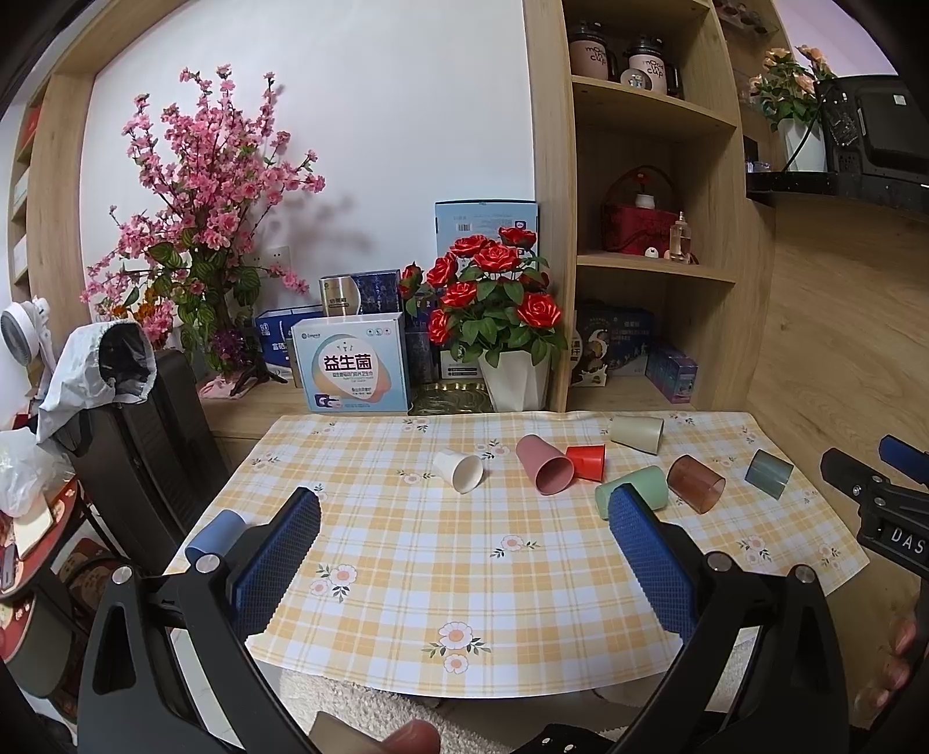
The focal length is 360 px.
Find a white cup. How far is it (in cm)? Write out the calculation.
Pixel: (463, 470)
Endpoints: (442, 450), (477, 485)
Apparent size = sqrt((477 - 442)^2 + (485 - 450)^2) = 49 px
Physical size: about 8.4 cm
Distance = focal length * physical size / apparent size = 360 * 8.4 / 49 = 61.7 cm
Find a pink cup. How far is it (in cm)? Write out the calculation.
Pixel: (550, 470)
Endpoints: (527, 474), (560, 452)
Apparent size = sqrt((560 - 527)^2 + (474 - 452)^2) = 40 px
Physical size: about 6.3 cm
Distance = focal length * physical size / apparent size = 360 * 6.3 / 40 = 56.7 cm
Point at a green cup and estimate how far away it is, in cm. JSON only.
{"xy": [650, 482], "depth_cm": 46.8}
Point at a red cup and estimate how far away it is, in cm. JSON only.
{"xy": [588, 459], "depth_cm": 55.6}
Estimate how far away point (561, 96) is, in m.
0.498
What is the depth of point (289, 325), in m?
0.988
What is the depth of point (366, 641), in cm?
32.3
